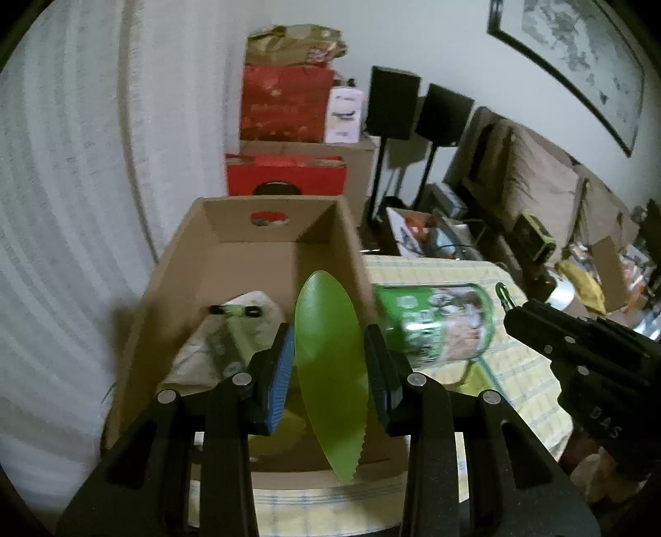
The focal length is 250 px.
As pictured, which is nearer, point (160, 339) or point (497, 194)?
point (160, 339)

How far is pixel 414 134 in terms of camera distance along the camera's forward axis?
37.20 inches

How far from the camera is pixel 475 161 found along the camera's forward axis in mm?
929

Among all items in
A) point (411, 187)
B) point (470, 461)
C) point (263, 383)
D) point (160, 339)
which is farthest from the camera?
point (411, 187)

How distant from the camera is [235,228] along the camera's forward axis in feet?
1.294

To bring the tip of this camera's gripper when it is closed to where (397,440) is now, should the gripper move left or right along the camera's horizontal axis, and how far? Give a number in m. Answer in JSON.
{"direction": "right", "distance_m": 0.049}

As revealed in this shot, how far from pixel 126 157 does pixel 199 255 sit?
0.178 metres

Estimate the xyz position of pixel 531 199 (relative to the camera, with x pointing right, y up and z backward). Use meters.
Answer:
(0.791, 0.261, -0.740)

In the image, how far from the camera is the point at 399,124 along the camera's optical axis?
66.6cm

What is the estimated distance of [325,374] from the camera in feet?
0.378

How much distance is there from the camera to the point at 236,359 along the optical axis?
0.218 meters

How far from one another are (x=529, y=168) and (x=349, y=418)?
1.080 metres

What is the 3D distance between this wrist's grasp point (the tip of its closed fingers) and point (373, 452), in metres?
0.136

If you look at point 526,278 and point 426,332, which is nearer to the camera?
point 426,332

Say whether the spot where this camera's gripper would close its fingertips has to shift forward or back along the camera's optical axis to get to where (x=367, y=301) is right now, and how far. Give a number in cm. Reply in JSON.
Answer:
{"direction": "forward", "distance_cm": 10.8}

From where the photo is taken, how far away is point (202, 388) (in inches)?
7.94

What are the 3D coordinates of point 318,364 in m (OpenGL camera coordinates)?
(-0.005, -0.048, -0.117)

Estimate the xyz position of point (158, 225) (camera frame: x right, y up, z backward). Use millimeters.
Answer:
(-227, 53, -280)

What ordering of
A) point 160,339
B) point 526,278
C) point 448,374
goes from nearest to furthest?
point 160,339 → point 448,374 → point 526,278

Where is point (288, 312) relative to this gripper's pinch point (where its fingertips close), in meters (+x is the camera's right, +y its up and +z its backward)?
(-0.052, -0.026, -0.195)

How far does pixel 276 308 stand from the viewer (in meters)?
0.282

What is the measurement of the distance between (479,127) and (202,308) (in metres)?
1.203

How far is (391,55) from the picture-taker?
701mm

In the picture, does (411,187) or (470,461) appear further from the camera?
(411,187)

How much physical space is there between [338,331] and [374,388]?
1.62 inches

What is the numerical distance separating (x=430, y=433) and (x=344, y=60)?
41.02 inches

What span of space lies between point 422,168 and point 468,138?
27.5 centimetres
